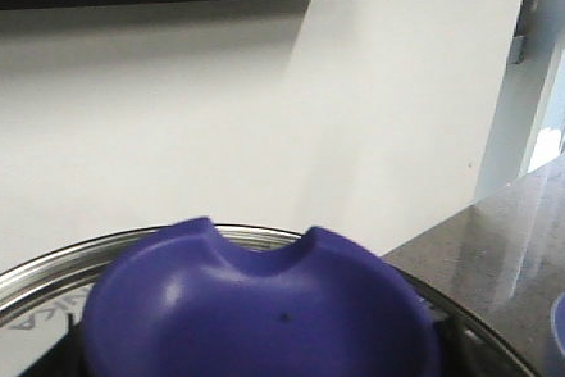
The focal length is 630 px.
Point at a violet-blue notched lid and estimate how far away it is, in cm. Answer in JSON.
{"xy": [277, 369], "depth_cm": 11.1}
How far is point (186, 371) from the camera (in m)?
0.107
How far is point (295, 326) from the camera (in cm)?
11.8
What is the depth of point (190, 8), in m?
0.385
